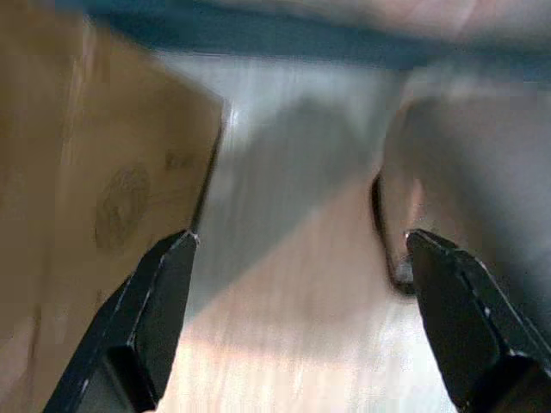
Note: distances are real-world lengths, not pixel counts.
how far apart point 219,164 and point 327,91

0.198 m.

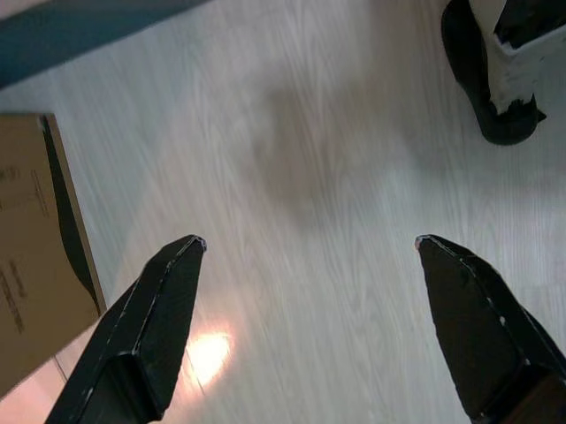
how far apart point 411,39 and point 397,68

0.038 m.

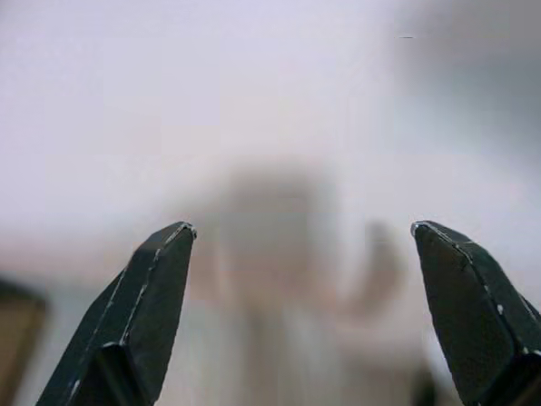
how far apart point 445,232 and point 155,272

0.072 m.

